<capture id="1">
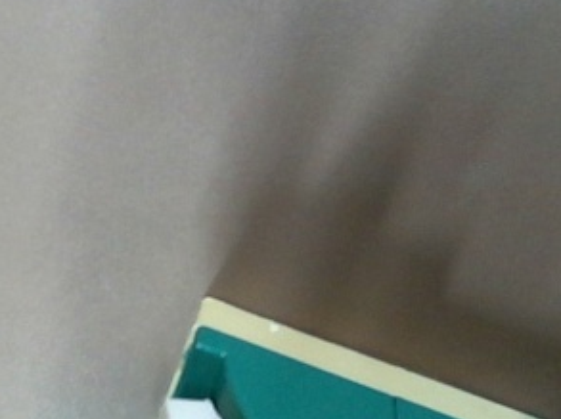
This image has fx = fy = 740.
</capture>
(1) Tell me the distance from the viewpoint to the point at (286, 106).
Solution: 7.1 inches
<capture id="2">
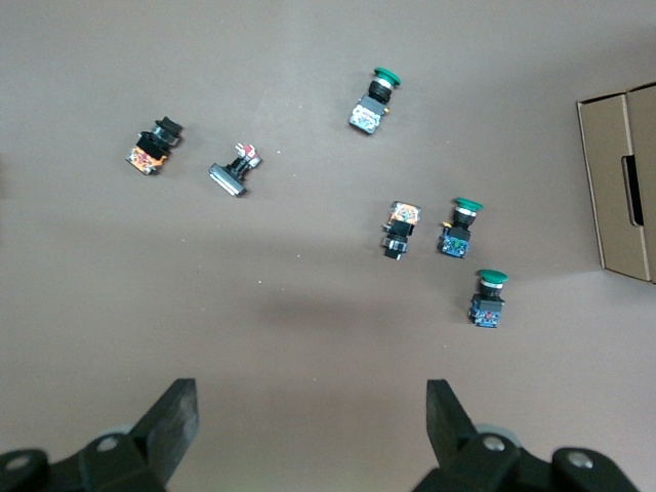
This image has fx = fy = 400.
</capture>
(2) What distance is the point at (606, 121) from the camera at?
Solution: 19.3 inches
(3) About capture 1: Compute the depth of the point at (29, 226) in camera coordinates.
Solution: 7.5 inches
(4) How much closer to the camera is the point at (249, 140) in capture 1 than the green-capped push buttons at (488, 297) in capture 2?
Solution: 14.6 inches
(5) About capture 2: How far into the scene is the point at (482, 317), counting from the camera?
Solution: 21.9 inches
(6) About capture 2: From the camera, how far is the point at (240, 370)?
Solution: 23.0 inches
